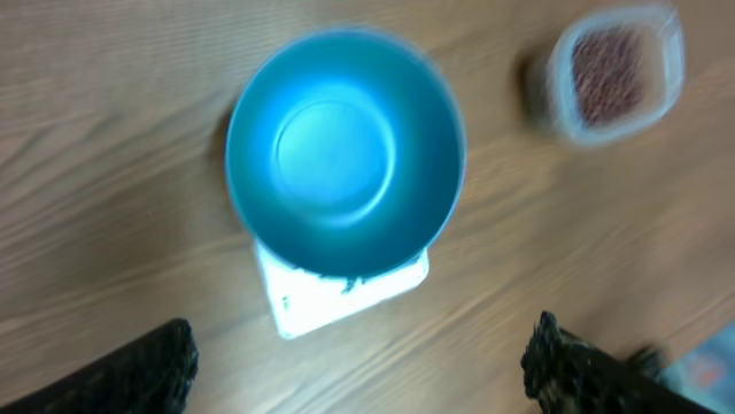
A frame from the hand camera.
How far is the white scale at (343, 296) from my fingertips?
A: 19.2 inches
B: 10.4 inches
B: 10.4 inches

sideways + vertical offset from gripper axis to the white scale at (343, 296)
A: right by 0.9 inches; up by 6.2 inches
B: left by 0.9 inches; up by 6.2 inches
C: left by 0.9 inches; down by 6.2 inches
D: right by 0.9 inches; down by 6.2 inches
C: left by 0.9 inches; down by 6.2 inches

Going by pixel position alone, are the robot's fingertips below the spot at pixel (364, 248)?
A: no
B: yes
B: yes

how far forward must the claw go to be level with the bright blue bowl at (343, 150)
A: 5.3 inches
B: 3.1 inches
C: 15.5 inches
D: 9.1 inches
D: 9.1 inches

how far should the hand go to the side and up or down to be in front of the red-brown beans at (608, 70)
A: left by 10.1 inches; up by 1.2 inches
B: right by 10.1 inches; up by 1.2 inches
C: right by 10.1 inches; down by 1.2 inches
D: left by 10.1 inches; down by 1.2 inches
B: right by 10.1 inches; up by 1.2 inches

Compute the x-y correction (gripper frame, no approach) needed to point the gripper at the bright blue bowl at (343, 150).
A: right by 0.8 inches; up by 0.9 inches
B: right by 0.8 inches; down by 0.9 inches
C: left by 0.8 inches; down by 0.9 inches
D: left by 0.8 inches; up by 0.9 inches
C: left by 0.8 inches; down by 0.9 inches

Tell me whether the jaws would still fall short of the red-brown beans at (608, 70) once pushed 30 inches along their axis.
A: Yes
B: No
B: No

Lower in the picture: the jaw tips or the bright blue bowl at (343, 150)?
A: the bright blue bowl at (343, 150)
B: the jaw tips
B: the jaw tips

